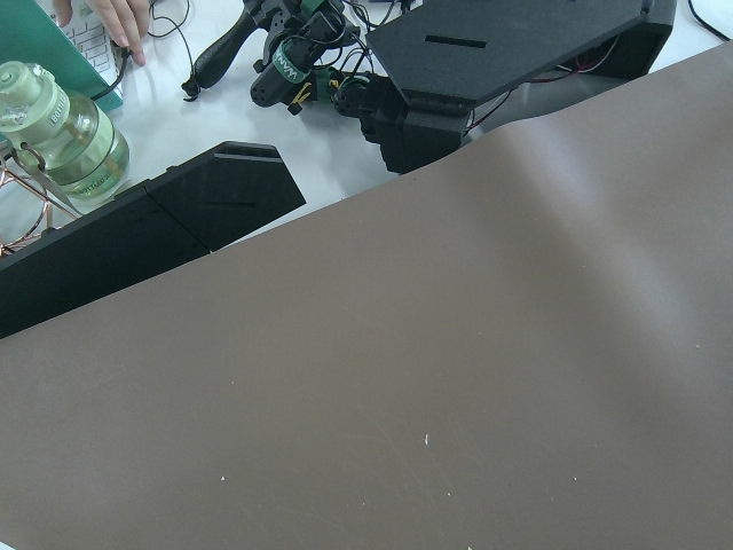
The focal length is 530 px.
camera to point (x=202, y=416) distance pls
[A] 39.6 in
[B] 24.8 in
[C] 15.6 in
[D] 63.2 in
C

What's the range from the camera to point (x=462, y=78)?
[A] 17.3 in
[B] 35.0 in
A

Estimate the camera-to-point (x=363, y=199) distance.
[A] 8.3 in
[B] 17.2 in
B

